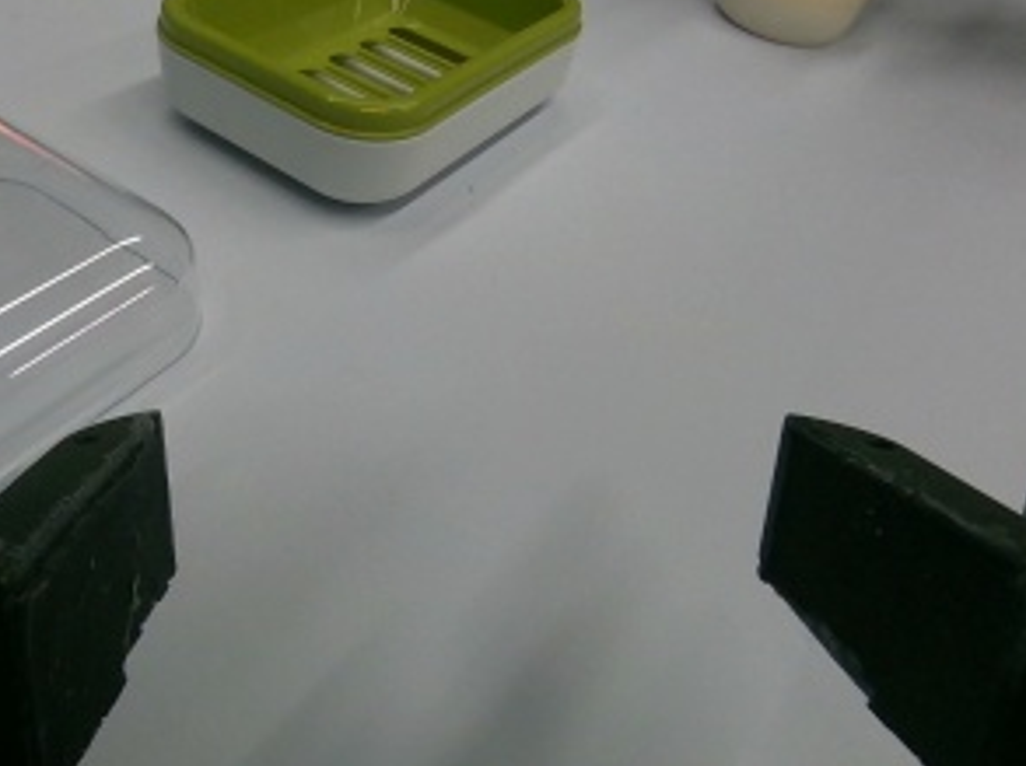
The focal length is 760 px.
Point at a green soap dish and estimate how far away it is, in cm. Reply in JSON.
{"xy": [327, 99], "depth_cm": 20.5}
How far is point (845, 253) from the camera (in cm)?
25.9
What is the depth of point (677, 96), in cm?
31.3
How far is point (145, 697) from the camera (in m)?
0.139
